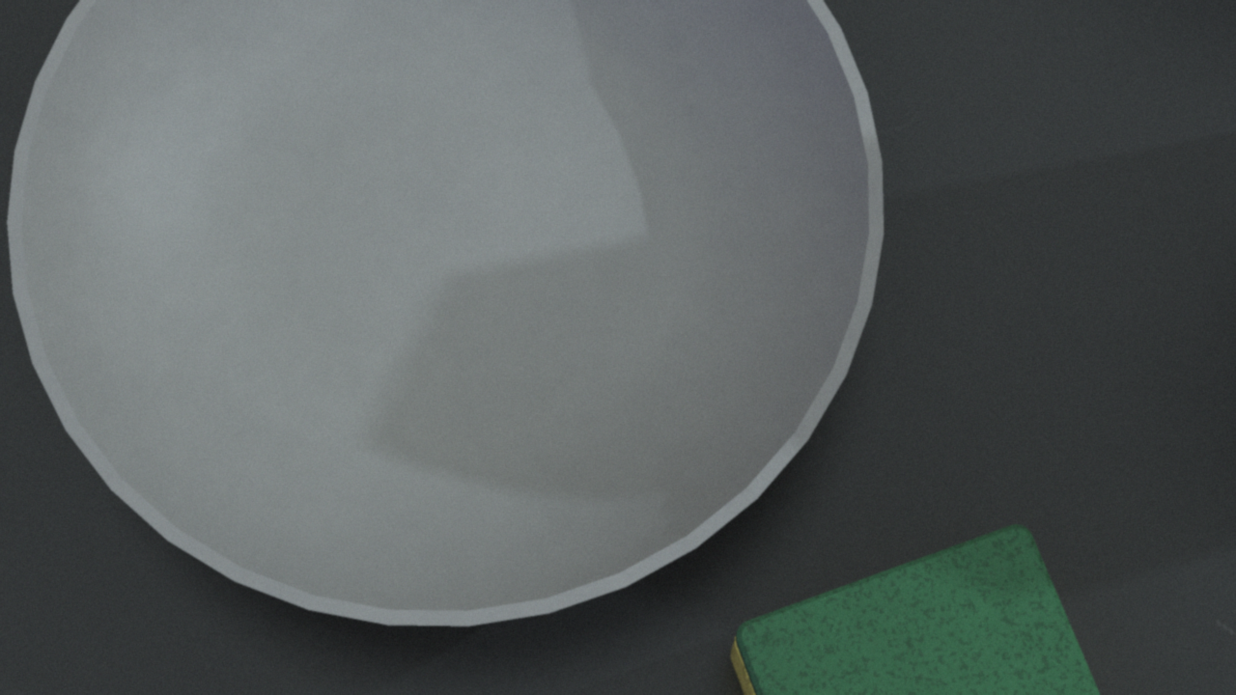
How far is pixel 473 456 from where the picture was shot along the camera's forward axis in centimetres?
46.7

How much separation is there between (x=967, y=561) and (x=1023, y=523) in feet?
0.12

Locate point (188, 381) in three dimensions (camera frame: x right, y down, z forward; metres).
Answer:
(-0.092, 0.007, 0.462)

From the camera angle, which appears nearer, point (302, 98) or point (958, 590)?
point (958, 590)

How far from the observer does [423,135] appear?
48.9 centimetres

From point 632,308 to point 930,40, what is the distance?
3.80 inches

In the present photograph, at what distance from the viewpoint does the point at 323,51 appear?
1.611 ft

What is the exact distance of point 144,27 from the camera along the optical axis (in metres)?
0.47

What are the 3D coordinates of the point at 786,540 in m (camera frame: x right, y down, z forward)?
(0.036, 0.042, 0.465)

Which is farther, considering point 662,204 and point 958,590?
point 662,204

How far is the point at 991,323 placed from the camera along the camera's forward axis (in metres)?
0.48

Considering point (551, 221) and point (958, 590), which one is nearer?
point (958, 590)

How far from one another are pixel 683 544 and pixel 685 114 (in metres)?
0.11

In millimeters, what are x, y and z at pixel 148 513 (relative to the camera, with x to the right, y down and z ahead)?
(-93, 33, 427)

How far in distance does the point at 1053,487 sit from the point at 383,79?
0.18 m

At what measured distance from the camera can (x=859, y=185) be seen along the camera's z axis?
1.477 feet

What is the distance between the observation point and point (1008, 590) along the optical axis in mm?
433

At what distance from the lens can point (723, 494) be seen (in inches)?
17.07

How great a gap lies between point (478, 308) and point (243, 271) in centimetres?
5.3

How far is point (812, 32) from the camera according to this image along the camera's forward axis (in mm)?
461

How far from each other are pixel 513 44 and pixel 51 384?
13.3 centimetres
